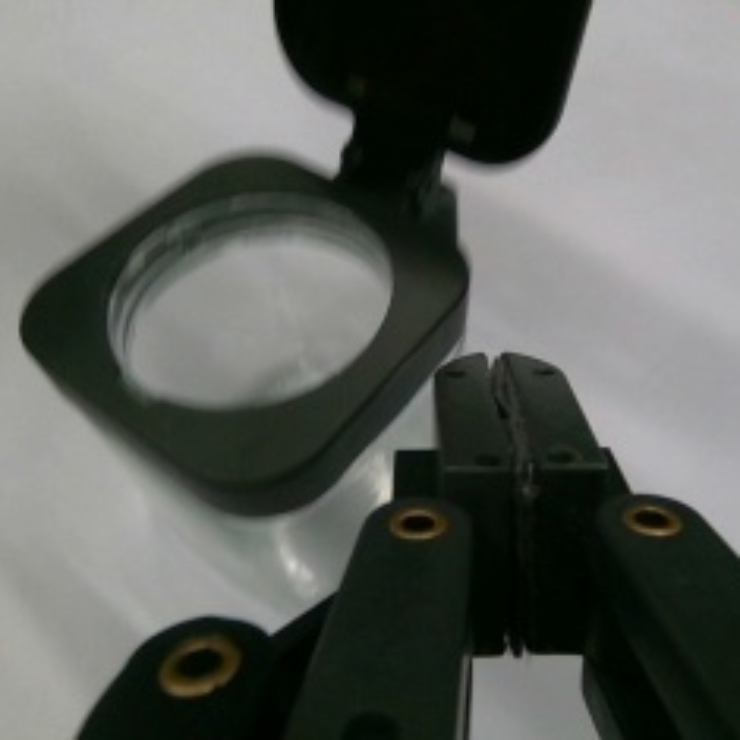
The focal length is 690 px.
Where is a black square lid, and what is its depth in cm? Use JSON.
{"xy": [458, 51], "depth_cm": 14.2}
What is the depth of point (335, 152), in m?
0.29
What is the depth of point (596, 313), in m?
0.24
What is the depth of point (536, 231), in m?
0.26
